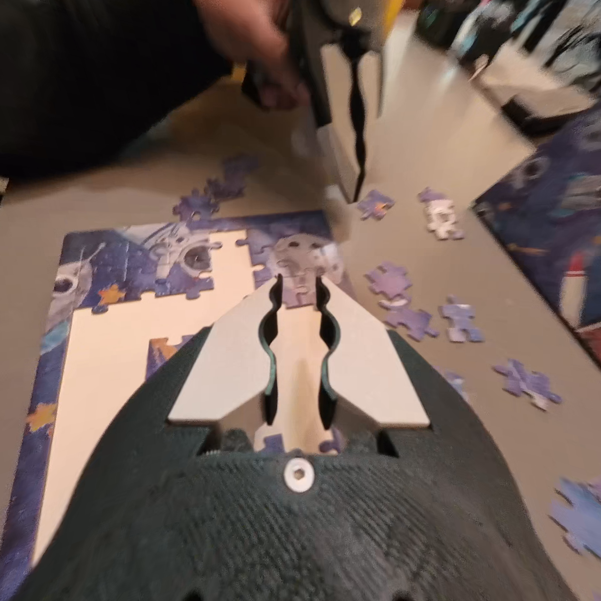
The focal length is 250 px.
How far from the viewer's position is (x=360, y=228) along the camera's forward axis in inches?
9.42

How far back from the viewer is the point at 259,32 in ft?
0.59

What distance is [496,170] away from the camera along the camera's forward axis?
1.000 ft

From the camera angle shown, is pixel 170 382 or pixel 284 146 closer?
pixel 170 382

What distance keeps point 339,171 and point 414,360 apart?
0.17m

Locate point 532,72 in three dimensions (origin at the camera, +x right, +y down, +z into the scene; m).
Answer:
(0.410, -0.402, 0.444)

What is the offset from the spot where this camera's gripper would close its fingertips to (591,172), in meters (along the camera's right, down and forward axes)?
(0.227, -0.085, 0.044)

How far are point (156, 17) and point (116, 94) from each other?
6.4cm

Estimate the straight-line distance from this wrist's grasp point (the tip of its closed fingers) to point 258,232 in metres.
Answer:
0.09

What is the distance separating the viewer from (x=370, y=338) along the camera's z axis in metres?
0.09

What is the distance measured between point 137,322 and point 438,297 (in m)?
0.23

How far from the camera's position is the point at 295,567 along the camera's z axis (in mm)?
39

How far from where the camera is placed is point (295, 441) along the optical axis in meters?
0.15

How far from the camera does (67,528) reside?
4.6cm

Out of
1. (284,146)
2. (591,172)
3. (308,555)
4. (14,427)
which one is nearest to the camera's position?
(308,555)

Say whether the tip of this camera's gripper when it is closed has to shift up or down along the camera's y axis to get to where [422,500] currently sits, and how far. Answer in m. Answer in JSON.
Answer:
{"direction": "down", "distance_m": 0.051}

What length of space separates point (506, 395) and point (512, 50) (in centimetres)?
66.8

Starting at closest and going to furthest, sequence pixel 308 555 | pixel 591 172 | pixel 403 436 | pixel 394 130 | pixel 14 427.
pixel 308 555 < pixel 403 436 < pixel 14 427 < pixel 591 172 < pixel 394 130

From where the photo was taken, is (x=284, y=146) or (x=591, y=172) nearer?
(x=591, y=172)

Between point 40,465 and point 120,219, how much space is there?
17.6 centimetres

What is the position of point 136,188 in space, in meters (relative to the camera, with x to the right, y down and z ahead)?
(-0.150, -0.102, 0.230)

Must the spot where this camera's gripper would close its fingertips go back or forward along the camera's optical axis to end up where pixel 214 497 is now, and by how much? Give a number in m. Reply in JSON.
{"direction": "back", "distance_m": 0.106}

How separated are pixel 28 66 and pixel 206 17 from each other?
0.13m

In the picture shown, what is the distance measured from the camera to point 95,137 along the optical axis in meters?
0.22

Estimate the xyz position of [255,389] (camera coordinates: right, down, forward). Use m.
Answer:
(-0.013, 0.025, 0.071)

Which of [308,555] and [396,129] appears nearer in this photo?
[308,555]

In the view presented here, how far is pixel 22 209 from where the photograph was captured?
0.21 m
